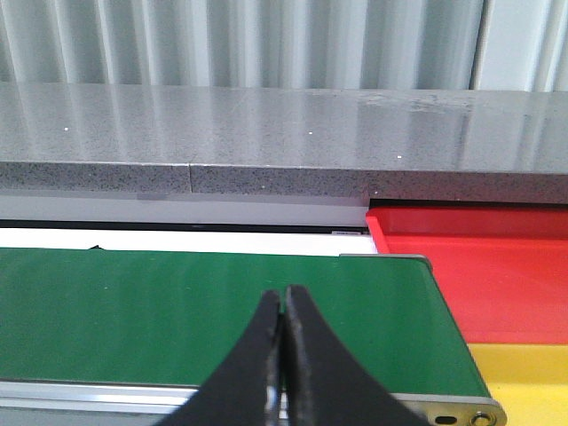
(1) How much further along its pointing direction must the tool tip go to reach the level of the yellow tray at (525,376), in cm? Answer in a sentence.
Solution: The remaining forward travel before the fingers are even with the yellow tray at (525,376) is 17.1 cm.
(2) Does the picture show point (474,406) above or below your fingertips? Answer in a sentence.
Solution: Point (474,406) appears below the fingertips in the picture.
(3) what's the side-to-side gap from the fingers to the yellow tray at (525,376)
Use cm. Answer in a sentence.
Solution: To be in line with the yellow tray at (525,376), the fingertips should slide 18.2 cm right.
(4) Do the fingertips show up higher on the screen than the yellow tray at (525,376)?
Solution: Yes.
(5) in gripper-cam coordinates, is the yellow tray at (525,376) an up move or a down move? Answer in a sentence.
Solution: Going by the hand-eye camera, the hand must shift toward the yellow tray at (525,376) down.
